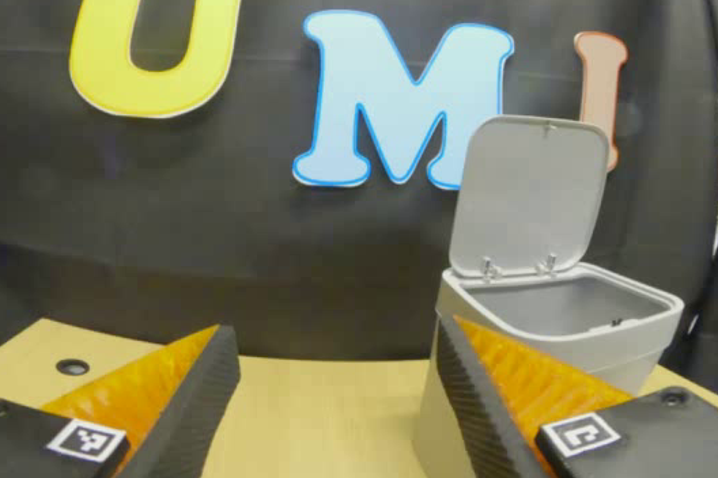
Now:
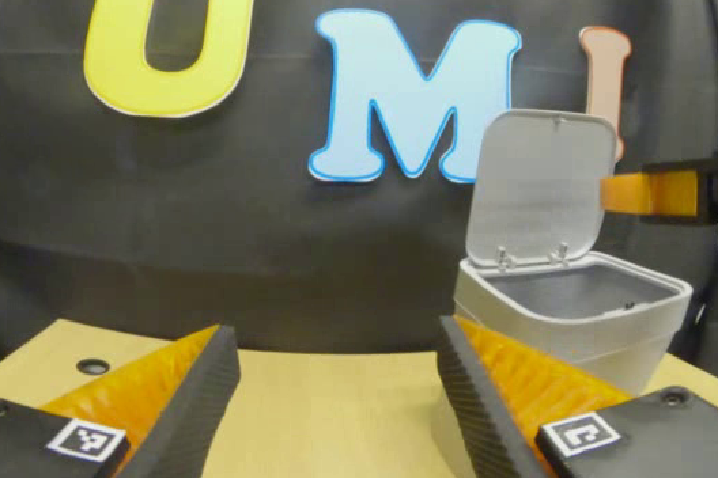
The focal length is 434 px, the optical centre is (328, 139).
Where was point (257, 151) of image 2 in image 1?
[242, 153]
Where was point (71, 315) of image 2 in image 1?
[53, 315]
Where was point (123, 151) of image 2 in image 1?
[107, 151]
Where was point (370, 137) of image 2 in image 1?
[356, 142]
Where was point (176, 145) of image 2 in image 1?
[160, 146]
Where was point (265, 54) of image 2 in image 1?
[252, 56]
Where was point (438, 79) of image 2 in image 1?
[428, 83]
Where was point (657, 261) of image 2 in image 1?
[648, 273]
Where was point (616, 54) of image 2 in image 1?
[612, 61]
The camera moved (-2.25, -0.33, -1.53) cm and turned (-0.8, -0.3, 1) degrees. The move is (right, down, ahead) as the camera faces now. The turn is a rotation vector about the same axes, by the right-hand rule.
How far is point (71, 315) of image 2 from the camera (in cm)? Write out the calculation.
Match in image 1: (53, 315)
Lens distortion: too large to triangulate
Depth by eye ≈ 72.2 cm
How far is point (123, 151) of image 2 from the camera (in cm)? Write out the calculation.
Match in image 1: (107, 151)
Lens distortion: too large to triangulate
Depth by eye ≈ 74.1 cm
